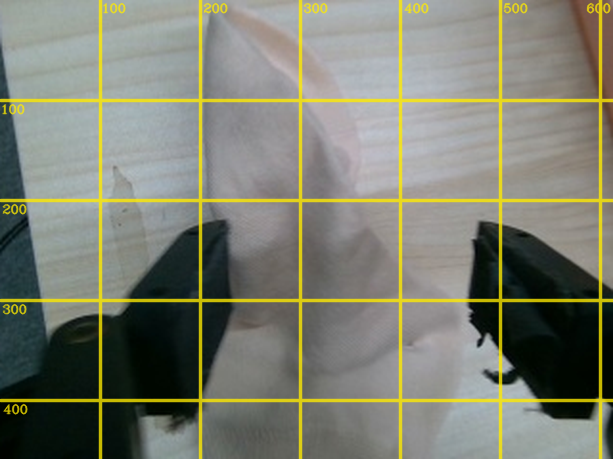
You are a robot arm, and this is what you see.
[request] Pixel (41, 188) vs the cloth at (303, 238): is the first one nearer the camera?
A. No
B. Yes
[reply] A.
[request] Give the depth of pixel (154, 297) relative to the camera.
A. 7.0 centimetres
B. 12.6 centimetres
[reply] A.
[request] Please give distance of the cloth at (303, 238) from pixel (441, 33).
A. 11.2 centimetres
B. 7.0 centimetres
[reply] A.
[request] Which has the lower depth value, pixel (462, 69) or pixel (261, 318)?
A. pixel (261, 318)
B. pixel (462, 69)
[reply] A.
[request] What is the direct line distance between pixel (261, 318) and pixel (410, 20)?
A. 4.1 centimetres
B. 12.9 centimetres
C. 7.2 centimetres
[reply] B.
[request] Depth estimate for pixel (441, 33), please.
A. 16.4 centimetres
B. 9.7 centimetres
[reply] A.
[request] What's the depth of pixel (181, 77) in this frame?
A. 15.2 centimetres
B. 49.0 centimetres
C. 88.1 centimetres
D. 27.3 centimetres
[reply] A.
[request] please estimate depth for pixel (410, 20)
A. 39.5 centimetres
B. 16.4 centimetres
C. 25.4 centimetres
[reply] B.
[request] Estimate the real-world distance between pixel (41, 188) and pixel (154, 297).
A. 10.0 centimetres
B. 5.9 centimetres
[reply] A.
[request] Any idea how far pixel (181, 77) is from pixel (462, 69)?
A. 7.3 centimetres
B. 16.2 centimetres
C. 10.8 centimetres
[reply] C.
